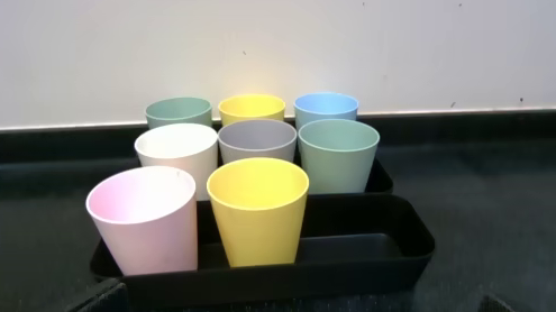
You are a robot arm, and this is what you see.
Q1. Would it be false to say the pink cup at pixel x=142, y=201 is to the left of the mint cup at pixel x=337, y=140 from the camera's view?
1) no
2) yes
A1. 1

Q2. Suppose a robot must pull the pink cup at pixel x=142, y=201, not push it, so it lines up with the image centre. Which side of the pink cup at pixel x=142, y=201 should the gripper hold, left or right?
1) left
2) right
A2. 2

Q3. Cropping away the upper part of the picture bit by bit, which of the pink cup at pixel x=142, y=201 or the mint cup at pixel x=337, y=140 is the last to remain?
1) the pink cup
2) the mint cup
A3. 1

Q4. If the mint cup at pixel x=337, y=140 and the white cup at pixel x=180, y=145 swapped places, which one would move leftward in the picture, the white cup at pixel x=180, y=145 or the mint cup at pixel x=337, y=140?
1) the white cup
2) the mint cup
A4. 2

